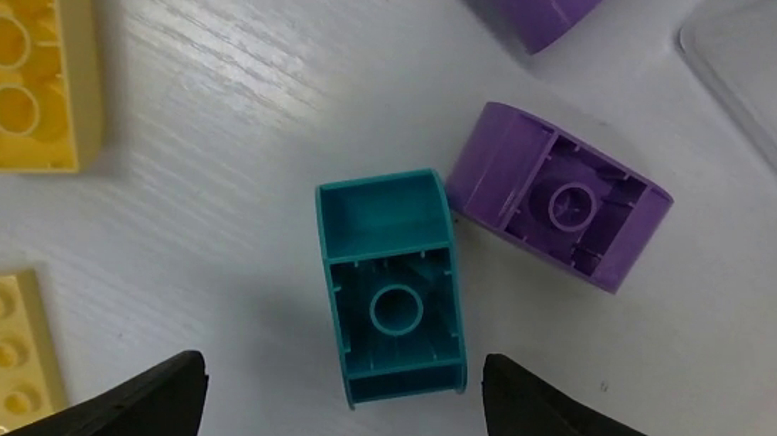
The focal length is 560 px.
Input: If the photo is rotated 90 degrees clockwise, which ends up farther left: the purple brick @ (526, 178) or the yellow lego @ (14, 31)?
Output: the purple brick
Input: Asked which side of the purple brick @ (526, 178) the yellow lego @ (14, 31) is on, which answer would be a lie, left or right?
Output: right
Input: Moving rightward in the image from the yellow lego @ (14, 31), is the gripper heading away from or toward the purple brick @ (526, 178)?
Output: toward
